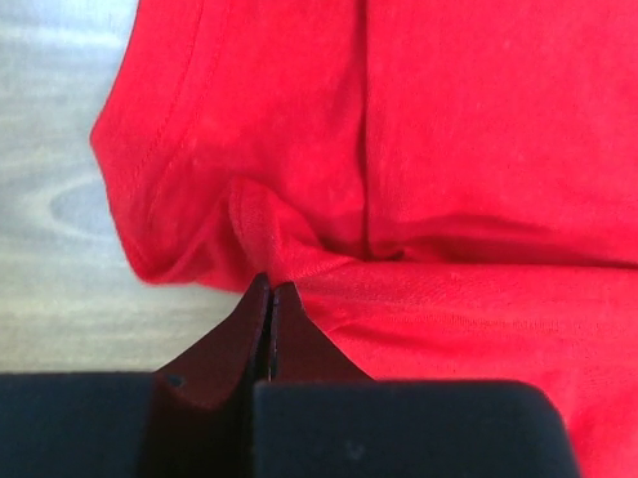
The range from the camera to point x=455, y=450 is 3cm.
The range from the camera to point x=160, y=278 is 17cm.
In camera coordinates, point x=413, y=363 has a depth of 19cm.
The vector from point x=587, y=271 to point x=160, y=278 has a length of 16cm.
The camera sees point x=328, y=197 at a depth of 17cm.
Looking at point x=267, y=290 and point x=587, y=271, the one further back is point x=587, y=271.
